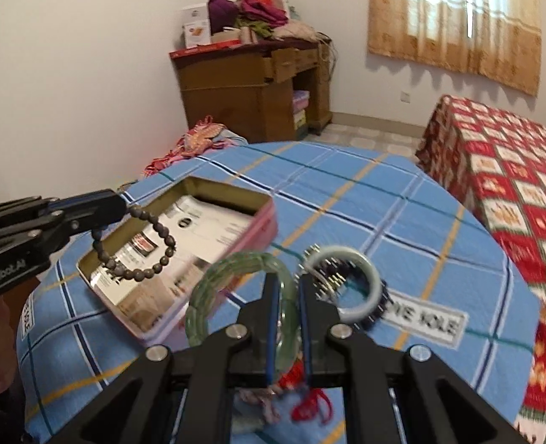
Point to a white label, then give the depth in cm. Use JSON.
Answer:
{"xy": [424, 323], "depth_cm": 18.2}

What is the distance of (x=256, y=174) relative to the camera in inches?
15.76

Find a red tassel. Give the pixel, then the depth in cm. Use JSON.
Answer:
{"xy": [314, 405], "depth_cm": 14.7}

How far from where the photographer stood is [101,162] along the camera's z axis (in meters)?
1.02

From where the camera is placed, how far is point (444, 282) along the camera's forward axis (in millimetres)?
204

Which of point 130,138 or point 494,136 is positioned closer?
point 494,136

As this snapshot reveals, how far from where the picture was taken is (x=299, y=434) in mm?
133

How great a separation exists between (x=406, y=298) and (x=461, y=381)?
0.579ft

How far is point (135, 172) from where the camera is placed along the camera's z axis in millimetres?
1233

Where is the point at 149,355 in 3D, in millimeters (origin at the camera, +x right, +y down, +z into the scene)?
(-38, 40, 64)

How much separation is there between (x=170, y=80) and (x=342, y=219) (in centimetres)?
139.3

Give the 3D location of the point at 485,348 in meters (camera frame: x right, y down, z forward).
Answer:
(0.169, 0.104, 0.136)

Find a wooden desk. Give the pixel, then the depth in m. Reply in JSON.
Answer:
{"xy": [251, 89], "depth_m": 1.140}

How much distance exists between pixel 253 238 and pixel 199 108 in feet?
4.41

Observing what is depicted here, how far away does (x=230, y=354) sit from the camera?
0.231 feet

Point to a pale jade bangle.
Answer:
(361, 274)

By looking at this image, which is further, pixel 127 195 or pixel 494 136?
pixel 494 136

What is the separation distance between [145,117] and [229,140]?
48.9 centimetres

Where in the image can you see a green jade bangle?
(226,278)

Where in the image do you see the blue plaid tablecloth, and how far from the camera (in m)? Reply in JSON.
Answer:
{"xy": [377, 198], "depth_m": 0.317}

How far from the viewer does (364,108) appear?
2.00 metres

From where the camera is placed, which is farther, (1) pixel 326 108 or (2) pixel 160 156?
(1) pixel 326 108

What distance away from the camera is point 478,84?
1.33m
